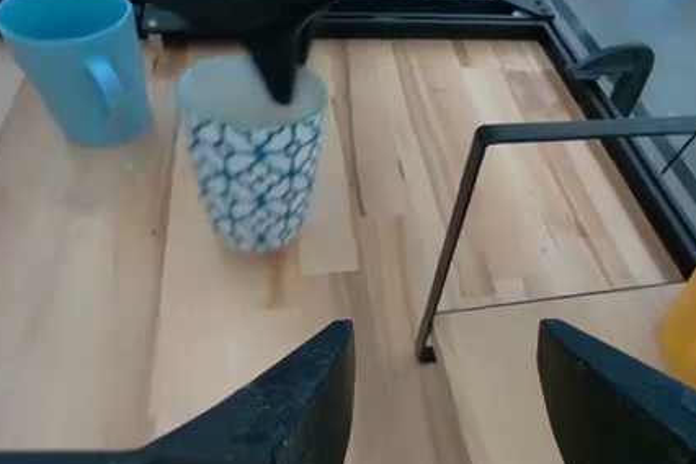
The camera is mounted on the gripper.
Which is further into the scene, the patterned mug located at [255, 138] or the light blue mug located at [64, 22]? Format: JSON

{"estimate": "light blue mug"}

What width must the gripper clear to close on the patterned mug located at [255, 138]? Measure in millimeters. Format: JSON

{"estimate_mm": 74}

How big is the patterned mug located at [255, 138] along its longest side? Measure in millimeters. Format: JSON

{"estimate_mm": 116}

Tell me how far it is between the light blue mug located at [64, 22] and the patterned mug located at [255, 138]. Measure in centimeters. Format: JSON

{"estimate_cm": 25.2}

